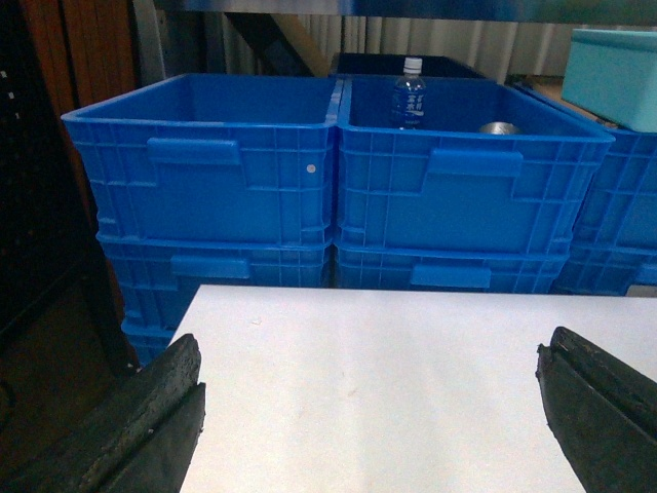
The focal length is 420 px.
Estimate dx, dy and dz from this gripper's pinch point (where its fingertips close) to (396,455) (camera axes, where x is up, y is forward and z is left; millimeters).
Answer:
(-147, 251, -41)

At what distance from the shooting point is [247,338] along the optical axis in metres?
0.47

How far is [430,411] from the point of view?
393mm

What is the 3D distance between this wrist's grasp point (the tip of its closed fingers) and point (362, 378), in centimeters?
34.3

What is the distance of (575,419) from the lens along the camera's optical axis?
0.299ft

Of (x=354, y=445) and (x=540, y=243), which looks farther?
(x=540, y=243)

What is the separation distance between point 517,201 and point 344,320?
256mm

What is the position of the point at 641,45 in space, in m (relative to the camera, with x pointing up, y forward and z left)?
(0.242, 0.478, -0.349)

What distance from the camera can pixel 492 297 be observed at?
0.55 metres

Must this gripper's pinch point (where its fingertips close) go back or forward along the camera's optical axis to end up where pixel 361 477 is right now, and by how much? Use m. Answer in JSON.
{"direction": "forward", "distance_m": 0.233}

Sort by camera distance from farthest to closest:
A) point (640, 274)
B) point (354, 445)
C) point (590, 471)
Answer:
point (640, 274) > point (354, 445) > point (590, 471)

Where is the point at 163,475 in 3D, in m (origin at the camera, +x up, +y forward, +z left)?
(-0.044, 0.083, 0.035)

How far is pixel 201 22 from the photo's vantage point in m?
0.99

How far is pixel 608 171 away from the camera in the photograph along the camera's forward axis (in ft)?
1.73

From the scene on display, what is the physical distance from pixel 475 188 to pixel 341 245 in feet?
0.59

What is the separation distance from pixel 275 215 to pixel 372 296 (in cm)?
16.2

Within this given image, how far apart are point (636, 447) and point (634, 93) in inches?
21.85

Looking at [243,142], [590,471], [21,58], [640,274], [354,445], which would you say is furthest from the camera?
[21,58]

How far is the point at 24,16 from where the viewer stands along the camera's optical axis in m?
0.73

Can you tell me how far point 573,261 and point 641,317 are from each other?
0.356 feet

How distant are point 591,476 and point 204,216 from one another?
1.634 ft

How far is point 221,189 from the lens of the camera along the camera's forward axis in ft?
1.65

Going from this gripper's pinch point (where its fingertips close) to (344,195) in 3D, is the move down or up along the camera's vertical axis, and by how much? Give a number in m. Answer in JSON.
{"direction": "up", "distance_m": 0.097}

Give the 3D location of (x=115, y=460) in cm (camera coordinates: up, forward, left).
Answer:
(-3.4, 6.8, 3.6)

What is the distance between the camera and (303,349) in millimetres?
460

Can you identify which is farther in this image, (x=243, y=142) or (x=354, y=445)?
(x=243, y=142)

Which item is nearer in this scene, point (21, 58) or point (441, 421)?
point (441, 421)
